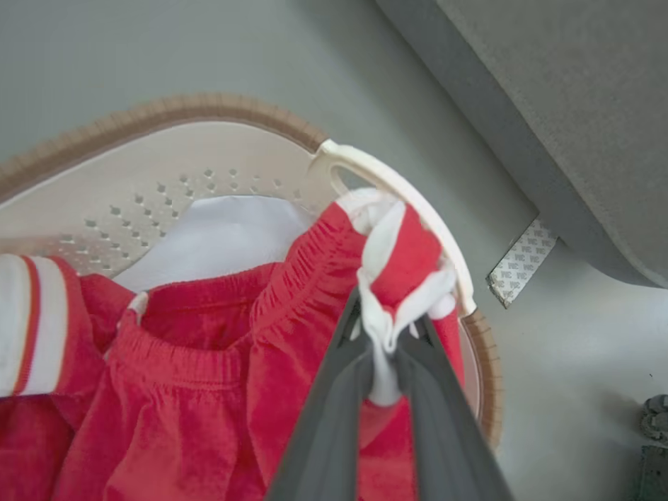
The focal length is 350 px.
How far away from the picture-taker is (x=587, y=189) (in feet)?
0.856

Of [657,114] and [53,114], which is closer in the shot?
[657,114]

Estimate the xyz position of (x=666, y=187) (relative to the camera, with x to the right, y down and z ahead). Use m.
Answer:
(0.240, -0.047, 0.219)

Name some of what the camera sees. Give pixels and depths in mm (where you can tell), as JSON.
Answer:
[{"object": "patterned strip", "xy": [520, 260]}, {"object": "white basket", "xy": [156, 175], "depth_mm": 201}]

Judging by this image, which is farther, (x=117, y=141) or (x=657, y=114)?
(x=657, y=114)

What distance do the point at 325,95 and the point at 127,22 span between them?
20.7 cm

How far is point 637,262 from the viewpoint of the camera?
26.7 centimetres

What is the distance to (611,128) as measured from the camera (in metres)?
0.226

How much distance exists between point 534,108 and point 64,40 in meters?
0.419

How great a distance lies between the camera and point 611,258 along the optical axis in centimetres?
28.5

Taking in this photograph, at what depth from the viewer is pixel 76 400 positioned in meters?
0.190

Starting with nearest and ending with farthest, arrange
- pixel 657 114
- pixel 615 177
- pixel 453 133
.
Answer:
pixel 657 114 → pixel 615 177 → pixel 453 133

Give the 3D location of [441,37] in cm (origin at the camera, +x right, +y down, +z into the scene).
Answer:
(9.1, -18.2, 28.8)

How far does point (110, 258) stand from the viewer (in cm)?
23.1

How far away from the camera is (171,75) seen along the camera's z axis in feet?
1.177

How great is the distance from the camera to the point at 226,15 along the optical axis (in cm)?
39.0

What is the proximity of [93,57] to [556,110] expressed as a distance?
1.339 ft

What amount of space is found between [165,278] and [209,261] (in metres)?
0.031
